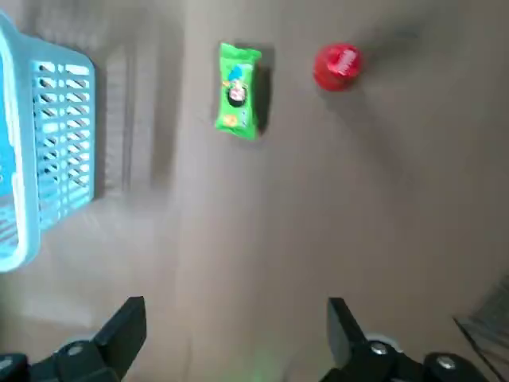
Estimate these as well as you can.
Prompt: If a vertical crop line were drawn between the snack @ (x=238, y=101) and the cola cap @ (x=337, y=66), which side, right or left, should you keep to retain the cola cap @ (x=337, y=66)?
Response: right

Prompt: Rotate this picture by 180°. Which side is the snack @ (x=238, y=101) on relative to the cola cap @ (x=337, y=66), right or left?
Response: right

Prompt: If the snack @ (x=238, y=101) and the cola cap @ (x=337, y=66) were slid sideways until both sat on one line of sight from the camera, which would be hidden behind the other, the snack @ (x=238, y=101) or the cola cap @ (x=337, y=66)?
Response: the snack

